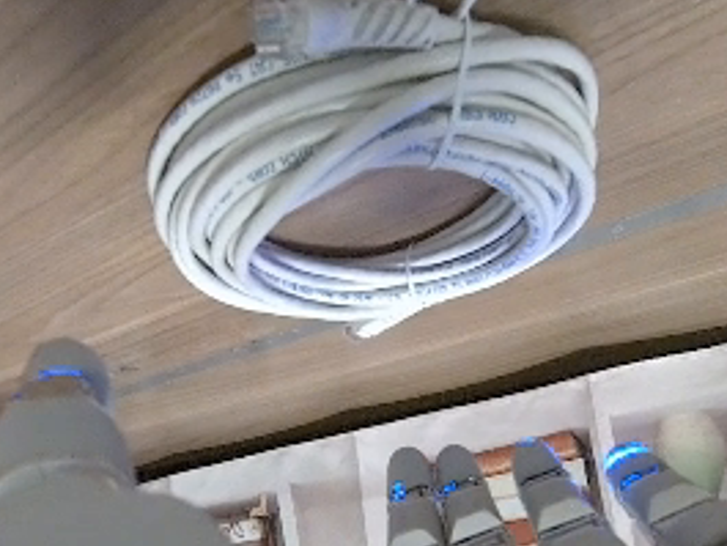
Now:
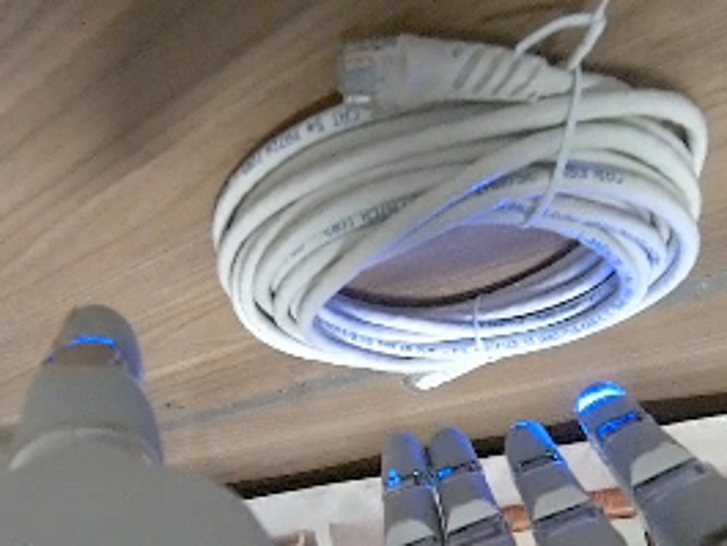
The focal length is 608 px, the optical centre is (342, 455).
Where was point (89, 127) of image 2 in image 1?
[19, 82]
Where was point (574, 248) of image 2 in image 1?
[490, 194]
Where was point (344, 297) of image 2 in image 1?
[280, 248]
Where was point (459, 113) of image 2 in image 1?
[362, 61]
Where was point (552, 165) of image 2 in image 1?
[449, 109]
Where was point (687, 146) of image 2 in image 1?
[578, 91]
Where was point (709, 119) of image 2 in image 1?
[597, 65]
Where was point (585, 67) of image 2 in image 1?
[475, 15]
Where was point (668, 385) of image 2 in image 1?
[605, 331]
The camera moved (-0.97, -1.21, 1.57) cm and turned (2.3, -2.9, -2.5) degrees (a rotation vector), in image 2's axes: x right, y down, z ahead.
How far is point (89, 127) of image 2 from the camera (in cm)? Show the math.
Match in image 1: (19, 82)
Lens distortion: small, but non-square pixels can throw off triangulation
Depth: about 15.4 cm
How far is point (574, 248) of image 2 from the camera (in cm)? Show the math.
Match in image 1: (490, 194)
Lens distortion: small, but non-square pixels can throw off triangulation
Depth: about 22.5 cm
